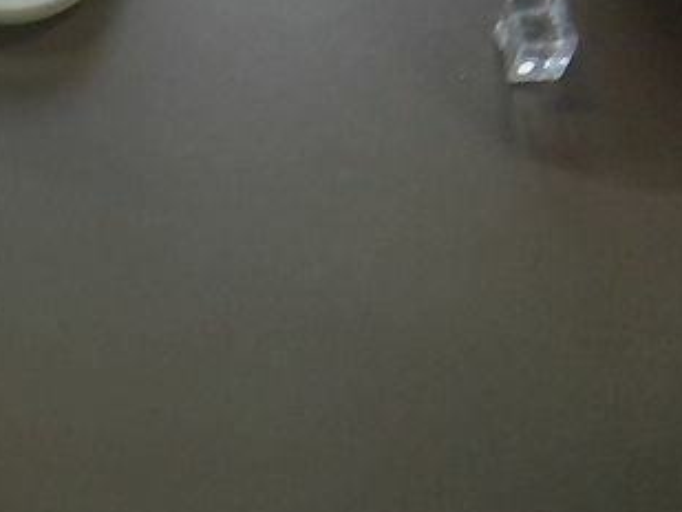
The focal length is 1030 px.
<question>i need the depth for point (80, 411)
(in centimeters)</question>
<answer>30.4 centimeters.</answer>
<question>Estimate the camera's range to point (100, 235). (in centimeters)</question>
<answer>34.2 centimeters.</answer>
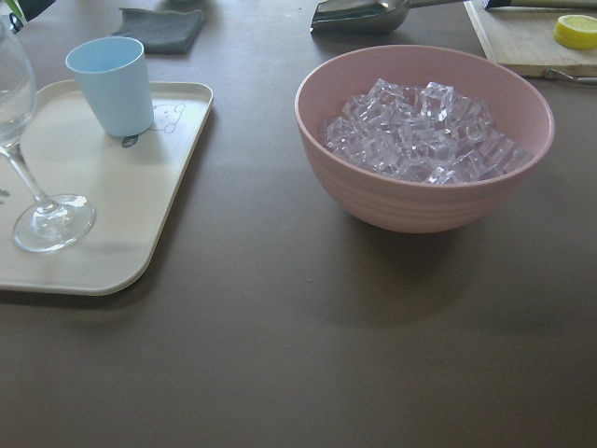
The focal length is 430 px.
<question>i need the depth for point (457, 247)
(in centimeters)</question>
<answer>38.2 centimeters.</answer>
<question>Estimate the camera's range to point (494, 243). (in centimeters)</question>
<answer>38.4 centimeters.</answer>
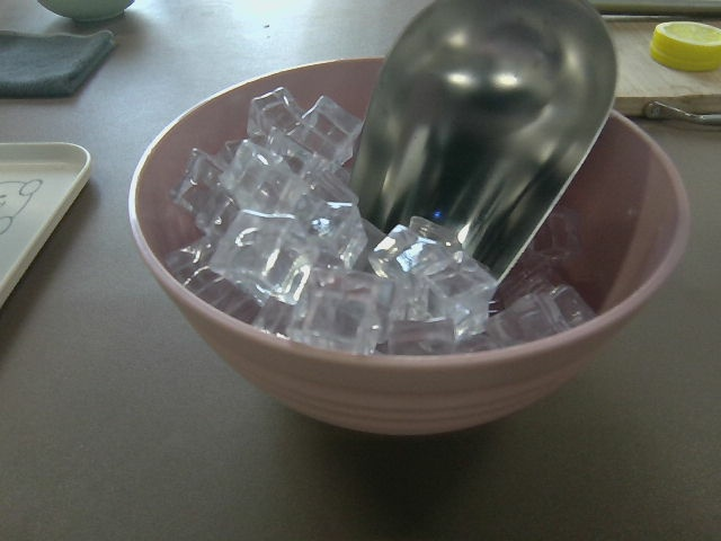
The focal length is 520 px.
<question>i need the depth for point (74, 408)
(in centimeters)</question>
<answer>23.6 centimeters.</answer>
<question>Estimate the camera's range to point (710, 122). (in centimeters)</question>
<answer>40.1 centimeters.</answer>
